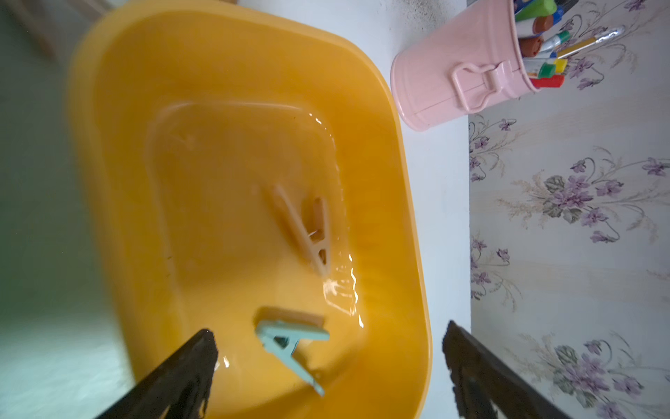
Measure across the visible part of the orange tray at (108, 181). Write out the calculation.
True size ≈ 16.1 cm
Edge pixels: (96, 235), (410, 189)
Size in pixels = √((410 - 96)² + (235 - 189)²) = 317 px
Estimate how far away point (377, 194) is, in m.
0.182
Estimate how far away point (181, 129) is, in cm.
13.7
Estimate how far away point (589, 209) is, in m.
0.330
